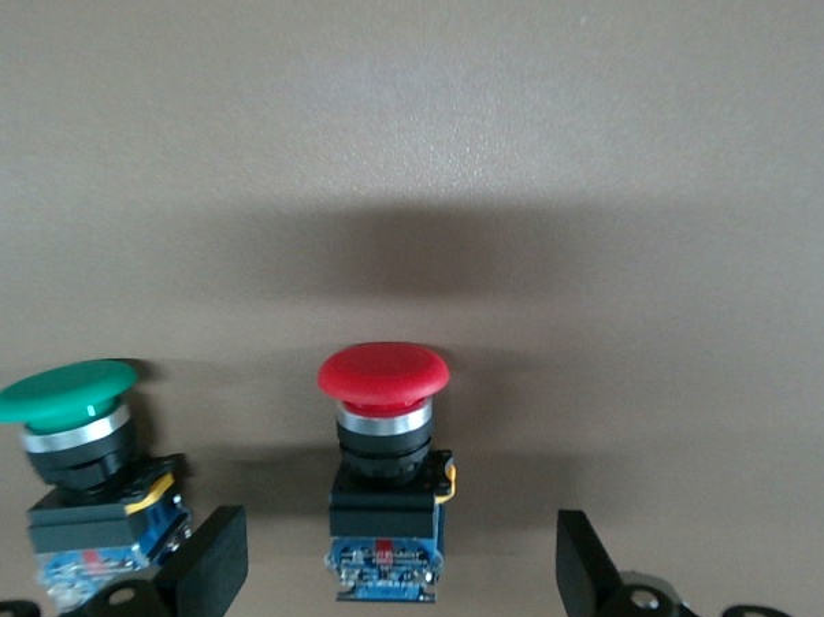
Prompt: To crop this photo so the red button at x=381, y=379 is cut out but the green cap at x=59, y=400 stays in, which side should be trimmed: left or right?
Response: right

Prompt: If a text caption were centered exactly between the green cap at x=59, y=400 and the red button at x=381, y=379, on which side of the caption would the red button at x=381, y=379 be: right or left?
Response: right

